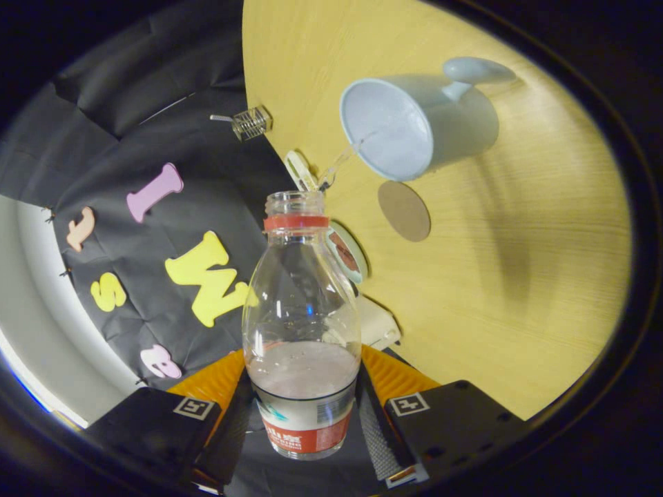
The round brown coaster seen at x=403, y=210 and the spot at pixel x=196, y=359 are 100.9 cm apart.
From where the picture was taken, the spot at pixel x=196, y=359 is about 71.5 cm away.
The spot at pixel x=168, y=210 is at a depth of 65.3 cm.
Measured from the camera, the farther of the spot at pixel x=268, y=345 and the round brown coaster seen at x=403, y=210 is the round brown coaster seen at x=403, y=210.
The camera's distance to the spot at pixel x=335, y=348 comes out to 9.2 cm.
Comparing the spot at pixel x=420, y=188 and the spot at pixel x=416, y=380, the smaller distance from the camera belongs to the spot at pixel x=416, y=380.
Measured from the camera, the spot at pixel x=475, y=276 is 17.8 cm away.
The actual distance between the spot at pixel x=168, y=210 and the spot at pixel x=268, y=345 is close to 83.1 cm.
